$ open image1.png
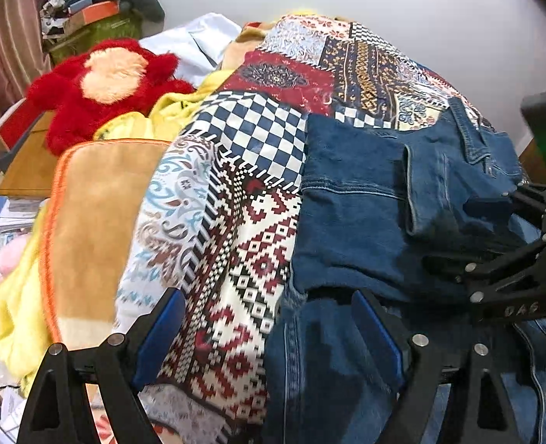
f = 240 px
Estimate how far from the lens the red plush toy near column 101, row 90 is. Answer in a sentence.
The camera sees the red plush toy near column 101, row 90 at a depth of 24.5 centimetres.
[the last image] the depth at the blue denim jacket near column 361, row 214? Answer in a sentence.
In camera coordinates, the blue denim jacket near column 361, row 214 has a depth of 19.6 centimetres.
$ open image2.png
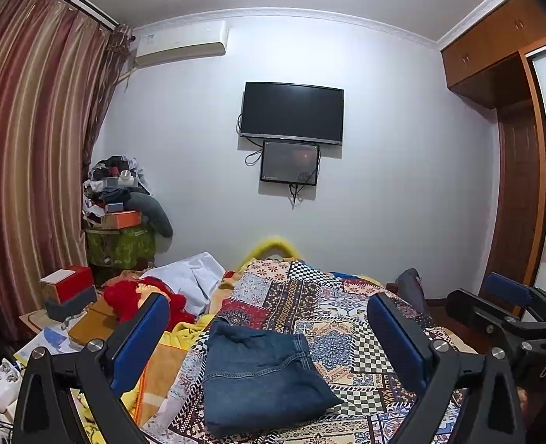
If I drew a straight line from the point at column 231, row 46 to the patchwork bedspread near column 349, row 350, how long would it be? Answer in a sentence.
The straight-line distance between the point at column 231, row 46 and the patchwork bedspread near column 349, row 350 is 213.7 centimetres.
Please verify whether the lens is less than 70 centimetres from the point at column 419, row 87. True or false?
false
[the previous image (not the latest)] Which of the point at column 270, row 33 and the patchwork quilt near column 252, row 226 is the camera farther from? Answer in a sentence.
Between the point at column 270, row 33 and the patchwork quilt near column 252, row 226, the object deeper in the scene is the point at column 270, row 33.
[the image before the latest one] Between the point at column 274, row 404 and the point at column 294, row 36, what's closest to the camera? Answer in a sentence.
Of the point at column 274, row 404 and the point at column 294, row 36, the one in front from the camera's view is the point at column 274, row 404.
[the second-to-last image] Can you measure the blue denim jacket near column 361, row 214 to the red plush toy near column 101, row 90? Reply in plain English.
Straight-line distance, the blue denim jacket near column 361, row 214 to the red plush toy near column 101, row 90: 38.5 centimetres.
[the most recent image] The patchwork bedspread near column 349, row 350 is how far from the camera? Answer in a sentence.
Seen from the camera, the patchwork bedspread near column 349, row 350 lies at a depth of 51.4 centimetres.
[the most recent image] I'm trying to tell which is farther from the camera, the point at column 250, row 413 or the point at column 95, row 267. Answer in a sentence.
Of the two, the point at column 250, row 413 and the point at column 95, row 267, the farther is the point at column 95, row 267.
